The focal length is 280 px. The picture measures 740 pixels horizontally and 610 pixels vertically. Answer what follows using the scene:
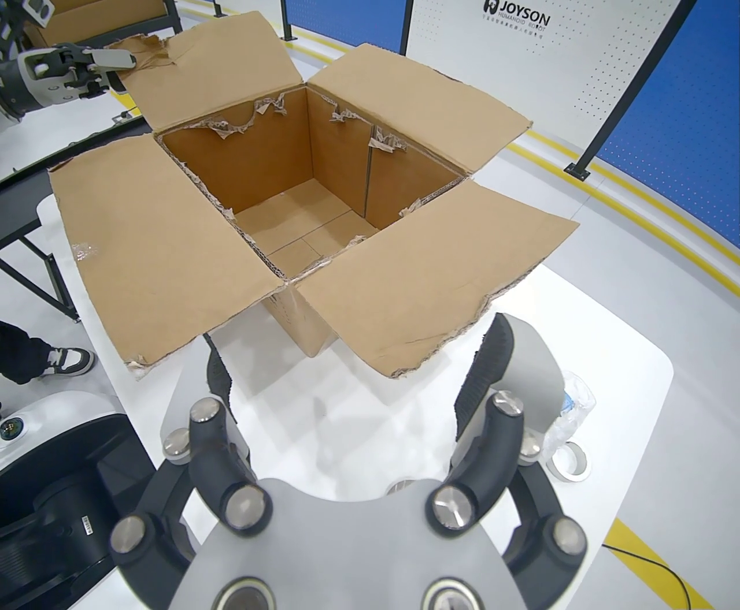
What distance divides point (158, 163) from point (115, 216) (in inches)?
3.32

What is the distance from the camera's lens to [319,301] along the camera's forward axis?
21.1cm

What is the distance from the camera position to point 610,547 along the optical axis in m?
0.715

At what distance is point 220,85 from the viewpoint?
0.359m

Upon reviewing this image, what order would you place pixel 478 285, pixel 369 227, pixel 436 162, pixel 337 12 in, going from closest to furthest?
pixel 478 285 < pixel 436 162 < pixel 369 227 < pixel 337 12

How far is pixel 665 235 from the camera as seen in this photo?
1.406m

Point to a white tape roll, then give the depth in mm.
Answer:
(568, 462), 305 mm

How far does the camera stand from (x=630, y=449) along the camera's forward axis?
0.316 m

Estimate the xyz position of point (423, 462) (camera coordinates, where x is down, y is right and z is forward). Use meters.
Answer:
(0.176, 0.061, 0.302)

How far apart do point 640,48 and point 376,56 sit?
1.739 metres

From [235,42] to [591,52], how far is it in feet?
6.299

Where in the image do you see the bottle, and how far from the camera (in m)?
(573,403), 0.277 m

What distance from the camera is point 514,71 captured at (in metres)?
1.649

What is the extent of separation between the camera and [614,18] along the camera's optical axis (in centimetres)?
116.9

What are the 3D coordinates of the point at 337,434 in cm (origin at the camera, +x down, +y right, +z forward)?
(15.0, -3.3, 31.3)

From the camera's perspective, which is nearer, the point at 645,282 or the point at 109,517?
the point at 109,517

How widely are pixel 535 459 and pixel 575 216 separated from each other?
1.817m

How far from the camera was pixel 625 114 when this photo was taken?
1.386m

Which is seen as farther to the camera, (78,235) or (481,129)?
(481,129)
